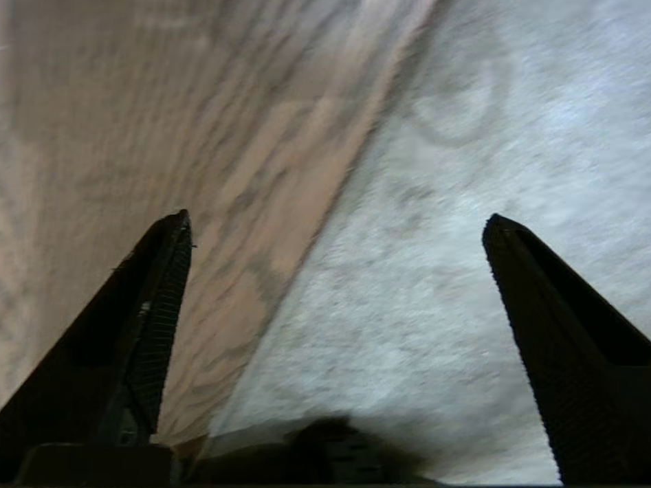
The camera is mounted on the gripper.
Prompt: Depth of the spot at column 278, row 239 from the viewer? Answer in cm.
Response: 30.8

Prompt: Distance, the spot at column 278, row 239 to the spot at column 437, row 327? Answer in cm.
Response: 20.4

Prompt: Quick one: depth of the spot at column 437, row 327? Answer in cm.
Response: 43.3

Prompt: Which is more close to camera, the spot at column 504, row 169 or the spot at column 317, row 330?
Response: spot at column 504, row 169

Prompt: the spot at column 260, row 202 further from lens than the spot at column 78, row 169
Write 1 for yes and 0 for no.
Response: 1

